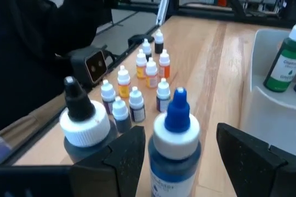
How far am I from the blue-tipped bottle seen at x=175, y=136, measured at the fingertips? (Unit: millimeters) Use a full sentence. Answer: From the end effector fingertips to the blue-tipped bottle seen at x=175, y=136 it is 14 mm.
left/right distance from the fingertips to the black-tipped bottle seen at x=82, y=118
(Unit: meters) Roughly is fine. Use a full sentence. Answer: Taken left-right from the claw, the black-tipped bottle seen at x=82, y=118 is located 0.06 m left.
